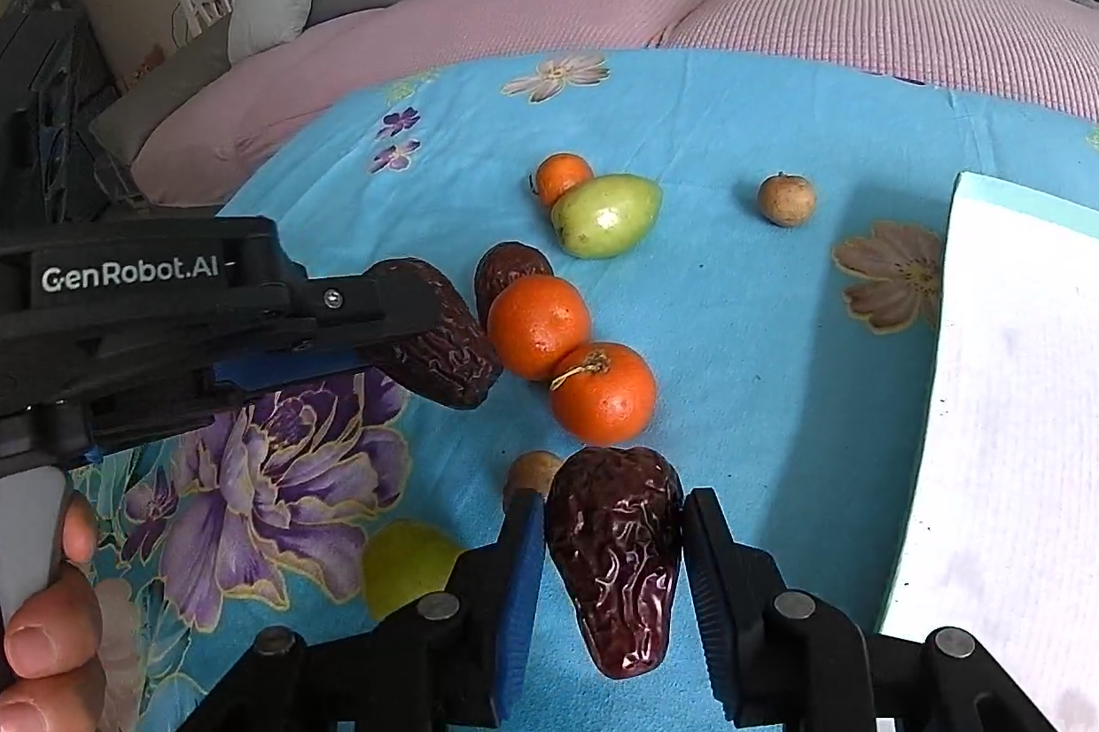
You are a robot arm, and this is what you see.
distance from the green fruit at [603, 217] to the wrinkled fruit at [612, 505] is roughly 15.2 cm
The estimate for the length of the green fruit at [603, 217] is 5.2 cm.
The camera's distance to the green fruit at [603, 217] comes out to 22.9 cm.
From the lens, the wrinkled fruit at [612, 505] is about 10.8 cm away.
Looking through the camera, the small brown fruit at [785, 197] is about 22.1 cm away.
